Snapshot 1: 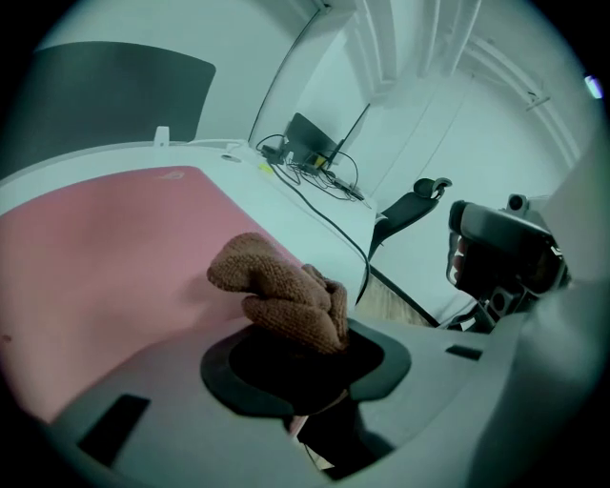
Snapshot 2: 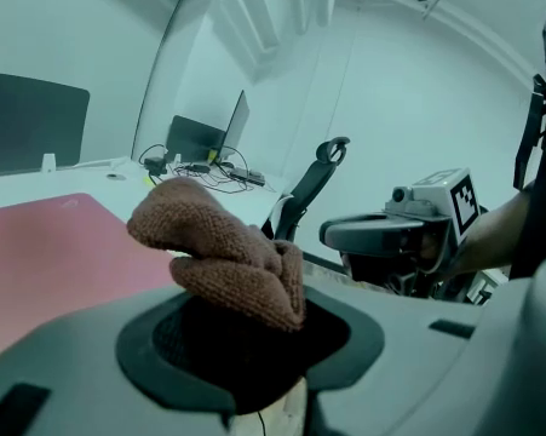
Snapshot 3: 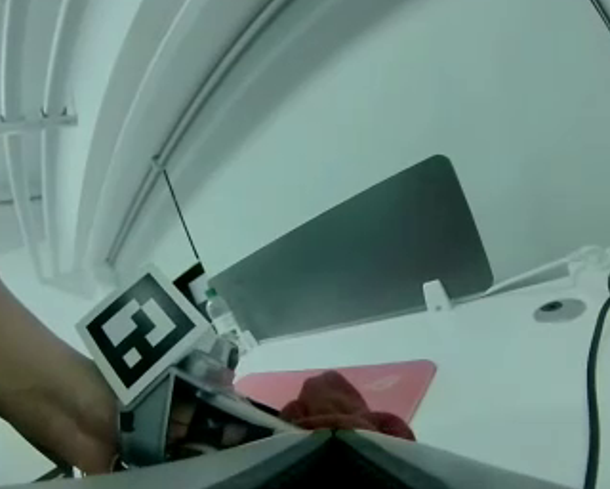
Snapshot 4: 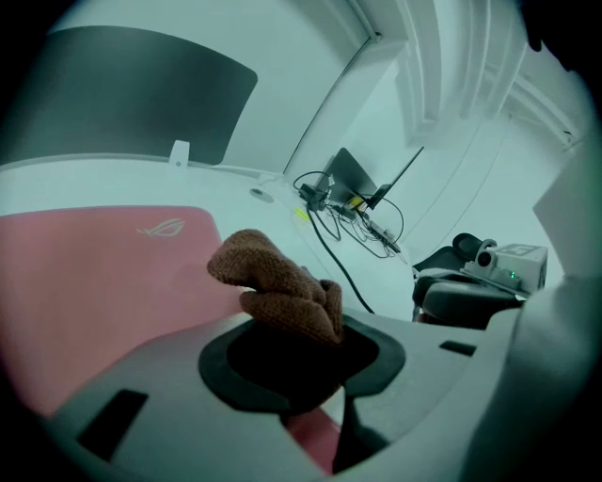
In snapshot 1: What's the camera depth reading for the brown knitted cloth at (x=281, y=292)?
6.7 cm
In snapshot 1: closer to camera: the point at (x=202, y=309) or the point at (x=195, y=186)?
the point at (x=202, y=309)
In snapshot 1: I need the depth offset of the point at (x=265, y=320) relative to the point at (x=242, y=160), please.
-35.8 cm
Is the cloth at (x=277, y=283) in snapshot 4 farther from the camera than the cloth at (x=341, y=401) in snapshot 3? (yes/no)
no
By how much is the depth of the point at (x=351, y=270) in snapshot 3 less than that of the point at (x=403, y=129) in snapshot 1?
50.4 cm
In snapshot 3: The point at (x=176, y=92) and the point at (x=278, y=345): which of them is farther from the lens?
the point at (x=176, y=92)
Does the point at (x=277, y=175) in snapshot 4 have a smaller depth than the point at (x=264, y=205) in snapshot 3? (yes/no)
yes
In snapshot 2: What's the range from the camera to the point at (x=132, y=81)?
59.0 cm
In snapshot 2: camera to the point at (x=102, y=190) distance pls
35.7 cm
